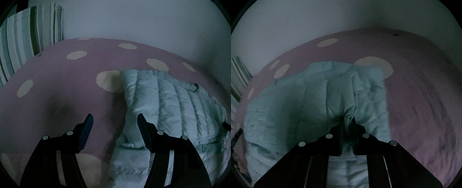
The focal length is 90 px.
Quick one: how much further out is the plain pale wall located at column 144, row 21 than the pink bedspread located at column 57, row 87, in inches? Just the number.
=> 7.5
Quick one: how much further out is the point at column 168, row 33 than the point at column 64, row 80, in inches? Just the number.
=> 6.6
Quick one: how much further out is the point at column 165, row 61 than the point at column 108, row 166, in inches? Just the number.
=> 9.9
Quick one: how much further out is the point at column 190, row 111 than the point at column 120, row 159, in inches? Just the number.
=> 1.8
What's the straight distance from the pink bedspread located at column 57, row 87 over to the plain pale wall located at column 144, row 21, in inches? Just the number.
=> 23.7
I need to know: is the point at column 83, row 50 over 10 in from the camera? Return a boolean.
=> True
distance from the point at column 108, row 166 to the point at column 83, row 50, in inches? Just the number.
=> 18.5
